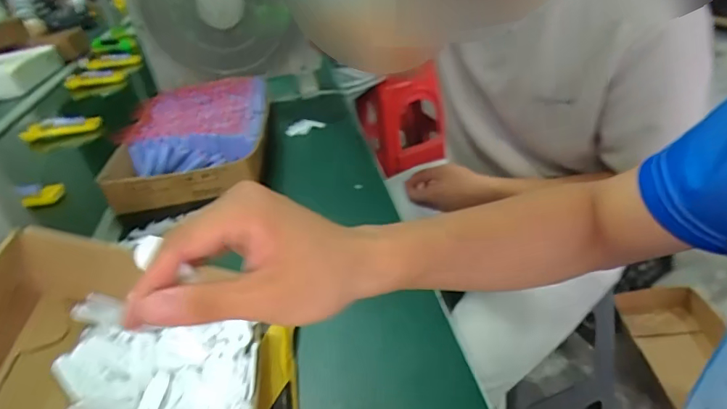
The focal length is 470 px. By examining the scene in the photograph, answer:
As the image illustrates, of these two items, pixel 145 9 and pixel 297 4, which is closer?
pixel 145 9

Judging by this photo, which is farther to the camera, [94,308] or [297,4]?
[297,4]

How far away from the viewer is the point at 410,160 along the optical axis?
2.08 metres

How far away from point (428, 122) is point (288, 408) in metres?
2.00

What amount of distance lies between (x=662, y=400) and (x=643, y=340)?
0.634ft

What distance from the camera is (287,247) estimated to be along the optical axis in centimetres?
23.9

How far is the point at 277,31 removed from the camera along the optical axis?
982mm

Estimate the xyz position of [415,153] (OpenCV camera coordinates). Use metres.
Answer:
(0.226, -0.223, 2.053)

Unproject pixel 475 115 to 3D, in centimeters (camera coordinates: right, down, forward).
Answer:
(16.6, -13.2, 69.9)

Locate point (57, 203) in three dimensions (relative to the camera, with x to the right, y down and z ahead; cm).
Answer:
(-53.8, -0.2, 83.0)

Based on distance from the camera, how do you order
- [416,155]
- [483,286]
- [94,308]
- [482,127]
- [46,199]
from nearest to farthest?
[483,286] < [94,308] < [482,127] < [46,199] < [416,155]

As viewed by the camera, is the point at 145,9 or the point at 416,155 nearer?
the point at 145,9

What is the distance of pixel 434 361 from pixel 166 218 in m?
0.45

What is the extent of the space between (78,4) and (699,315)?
2.66 meters

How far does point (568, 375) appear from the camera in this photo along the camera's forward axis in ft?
4.07

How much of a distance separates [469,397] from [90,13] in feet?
8.21

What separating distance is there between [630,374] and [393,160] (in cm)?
117.5

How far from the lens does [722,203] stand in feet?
0.94

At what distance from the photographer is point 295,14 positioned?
1197mm

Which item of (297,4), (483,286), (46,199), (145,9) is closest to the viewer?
(483,286)

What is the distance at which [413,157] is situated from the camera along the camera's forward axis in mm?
2093

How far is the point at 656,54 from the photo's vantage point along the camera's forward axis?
57.5 centimetres

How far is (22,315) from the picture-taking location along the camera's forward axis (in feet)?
1.26
